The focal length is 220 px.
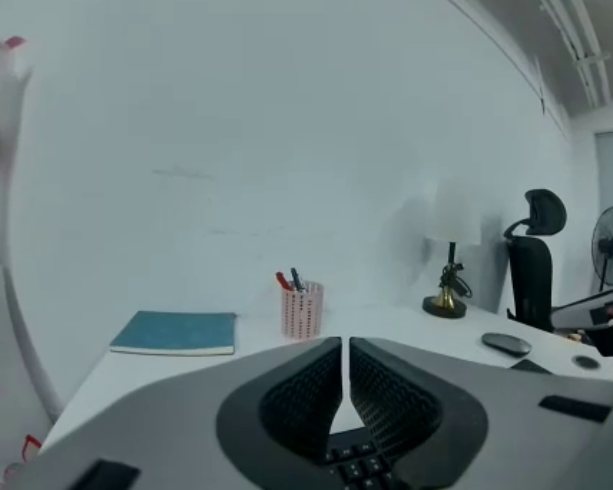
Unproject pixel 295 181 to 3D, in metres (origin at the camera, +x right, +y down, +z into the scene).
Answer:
(-0.028, -0.147, 0.492)

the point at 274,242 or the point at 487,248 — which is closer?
the point at 274,242

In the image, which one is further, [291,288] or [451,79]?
[451,79]

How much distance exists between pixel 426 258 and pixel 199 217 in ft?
2.10

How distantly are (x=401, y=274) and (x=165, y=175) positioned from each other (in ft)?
2.14

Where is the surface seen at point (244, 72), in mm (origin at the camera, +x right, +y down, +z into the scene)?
(-166, -398, 426)

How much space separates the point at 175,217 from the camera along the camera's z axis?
43.7cm

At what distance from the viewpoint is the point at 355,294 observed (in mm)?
566

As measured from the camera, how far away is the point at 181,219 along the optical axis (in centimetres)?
44.0

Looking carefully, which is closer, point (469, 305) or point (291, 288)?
point (291, 288)

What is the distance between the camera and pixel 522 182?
793 mm

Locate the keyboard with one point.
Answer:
(364,482)

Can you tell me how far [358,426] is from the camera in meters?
0.21

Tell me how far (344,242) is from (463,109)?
74.3cm

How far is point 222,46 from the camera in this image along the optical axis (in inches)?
15.79

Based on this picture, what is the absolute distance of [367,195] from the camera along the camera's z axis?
54.3 centimetres

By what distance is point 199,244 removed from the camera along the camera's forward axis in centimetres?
45.6

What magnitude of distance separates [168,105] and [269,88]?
234 millimetres
